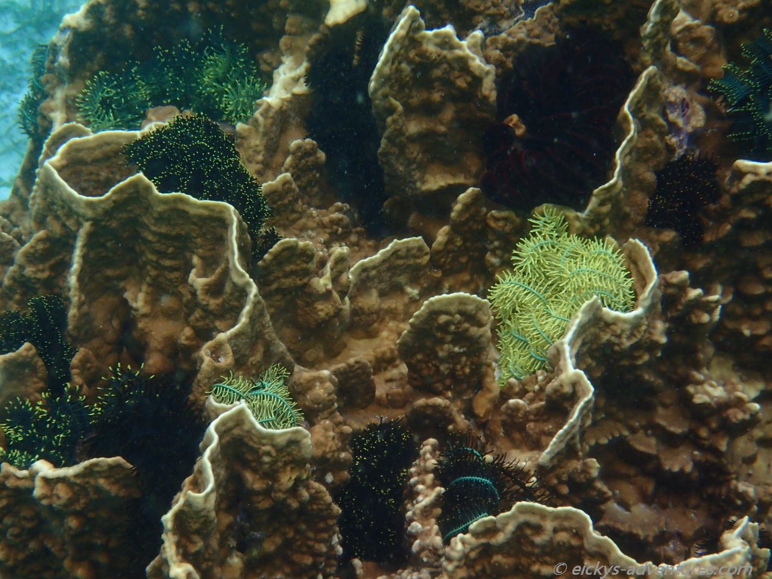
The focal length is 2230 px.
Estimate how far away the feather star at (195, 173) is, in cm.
240.0
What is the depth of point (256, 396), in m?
2.251
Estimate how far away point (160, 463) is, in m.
2.195
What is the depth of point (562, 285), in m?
2.243
